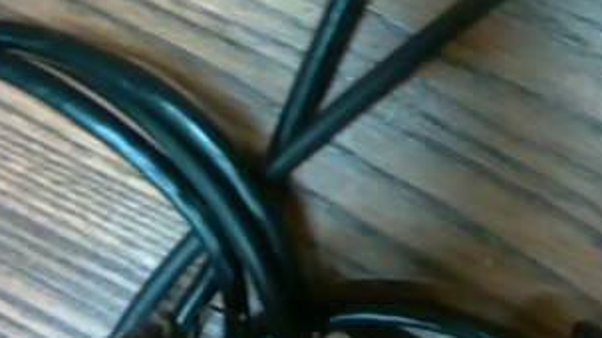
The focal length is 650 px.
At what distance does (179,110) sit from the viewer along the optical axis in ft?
0.36

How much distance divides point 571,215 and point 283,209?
0.160 ft

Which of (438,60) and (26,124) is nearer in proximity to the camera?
(438,60)

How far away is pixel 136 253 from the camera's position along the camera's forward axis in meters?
0.12

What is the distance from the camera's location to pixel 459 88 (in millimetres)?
103

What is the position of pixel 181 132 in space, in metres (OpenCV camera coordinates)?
(-0.019, -0.006, 0.111)

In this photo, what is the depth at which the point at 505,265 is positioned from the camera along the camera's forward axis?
0.349ft

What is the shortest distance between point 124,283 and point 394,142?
0.06 metres

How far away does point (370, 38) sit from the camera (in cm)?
10.6

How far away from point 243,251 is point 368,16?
44mm

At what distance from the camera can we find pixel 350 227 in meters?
0.11

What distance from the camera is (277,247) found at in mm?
111

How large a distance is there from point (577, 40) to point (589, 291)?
0.04 metres

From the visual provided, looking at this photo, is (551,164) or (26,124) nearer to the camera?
(551,164)

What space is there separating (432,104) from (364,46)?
0.58 inches

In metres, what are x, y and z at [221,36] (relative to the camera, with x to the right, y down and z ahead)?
(-0.013, -0.023, 0.112)

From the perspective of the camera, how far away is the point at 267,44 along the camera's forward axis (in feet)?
0.36

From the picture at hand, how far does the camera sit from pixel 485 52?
10.1cm

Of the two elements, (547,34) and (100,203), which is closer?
(547,34)

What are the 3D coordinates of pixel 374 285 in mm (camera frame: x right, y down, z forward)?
(13, 20, 113)

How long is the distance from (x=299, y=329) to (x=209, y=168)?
31 mm
